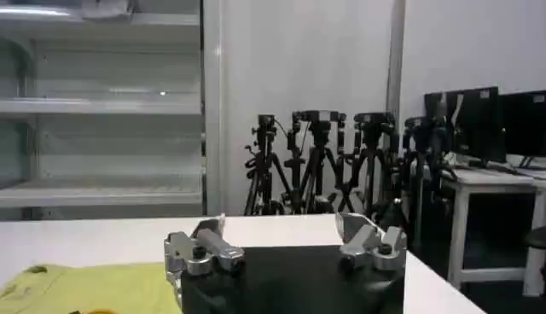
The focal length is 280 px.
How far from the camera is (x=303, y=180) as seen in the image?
1.378 metres

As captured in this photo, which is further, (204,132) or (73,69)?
(73,69)

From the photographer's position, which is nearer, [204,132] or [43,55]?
[204,132]

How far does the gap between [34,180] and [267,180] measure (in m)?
1.168

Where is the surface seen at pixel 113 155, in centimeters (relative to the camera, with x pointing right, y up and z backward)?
(-85.1, 3.5, -147.0)

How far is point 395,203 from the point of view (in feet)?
4.049

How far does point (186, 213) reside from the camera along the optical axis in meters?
1.481

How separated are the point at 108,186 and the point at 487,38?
2410mm

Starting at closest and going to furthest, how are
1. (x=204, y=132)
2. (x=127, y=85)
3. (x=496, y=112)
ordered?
1. (x=204, y=132)
2. (x=496, y=112)
3. (x=127, y=85)

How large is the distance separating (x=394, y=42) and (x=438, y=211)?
1094 millimetres

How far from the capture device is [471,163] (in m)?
1.674

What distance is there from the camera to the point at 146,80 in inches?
58.17

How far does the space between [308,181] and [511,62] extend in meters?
1.697

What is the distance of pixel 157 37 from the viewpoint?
1295mm

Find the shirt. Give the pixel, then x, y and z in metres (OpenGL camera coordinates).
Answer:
(94, 288), at (-0.261, -0.180, -0.400)

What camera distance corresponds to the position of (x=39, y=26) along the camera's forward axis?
1.146m

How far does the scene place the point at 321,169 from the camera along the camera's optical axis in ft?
4.518

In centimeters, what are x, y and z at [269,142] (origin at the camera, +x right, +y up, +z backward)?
(-3.1, 8.6, -119.2)
